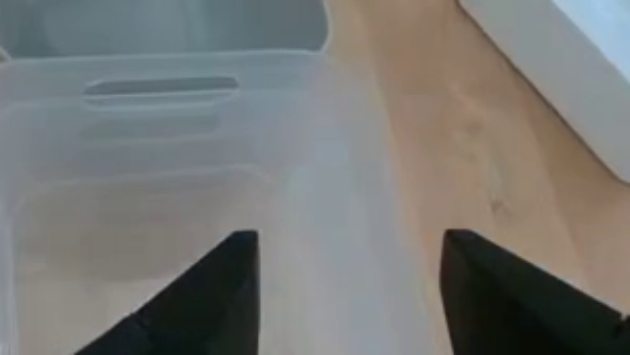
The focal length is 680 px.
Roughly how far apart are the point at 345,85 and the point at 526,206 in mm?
155

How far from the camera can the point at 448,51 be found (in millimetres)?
412

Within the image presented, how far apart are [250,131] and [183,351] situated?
0.755 feet

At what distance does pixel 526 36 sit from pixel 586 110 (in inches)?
2.19

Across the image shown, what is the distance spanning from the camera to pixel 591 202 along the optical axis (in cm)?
39.9

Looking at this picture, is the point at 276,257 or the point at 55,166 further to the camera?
the point at 276,257

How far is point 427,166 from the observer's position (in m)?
0.371

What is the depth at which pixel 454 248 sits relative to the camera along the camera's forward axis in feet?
0.332

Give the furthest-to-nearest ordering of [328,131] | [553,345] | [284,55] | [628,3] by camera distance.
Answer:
[628,3] → [328,131] → [284,55] → [553,345]

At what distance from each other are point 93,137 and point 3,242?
0.063 meters

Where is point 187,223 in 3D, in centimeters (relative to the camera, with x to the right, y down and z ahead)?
(-5.9, 2.1, 31.3)

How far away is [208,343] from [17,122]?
0.197 metres

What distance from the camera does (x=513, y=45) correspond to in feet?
1.362

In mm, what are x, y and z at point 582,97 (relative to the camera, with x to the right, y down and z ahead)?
(155, -47, 401)

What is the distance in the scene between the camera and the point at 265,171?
32.1 cm

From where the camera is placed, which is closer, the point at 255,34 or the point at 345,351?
the point at 345,351

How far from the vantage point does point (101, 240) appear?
0.296 m

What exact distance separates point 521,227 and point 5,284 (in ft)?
0.848

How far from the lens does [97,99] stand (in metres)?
0.246

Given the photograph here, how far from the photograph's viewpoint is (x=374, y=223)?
33.6 centimetres

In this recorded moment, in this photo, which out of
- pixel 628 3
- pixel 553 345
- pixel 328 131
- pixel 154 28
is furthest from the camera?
pixel 628 3

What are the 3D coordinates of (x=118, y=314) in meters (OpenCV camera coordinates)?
(-0.083, 0.057, 0.286)

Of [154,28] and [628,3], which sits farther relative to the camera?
[628,3]
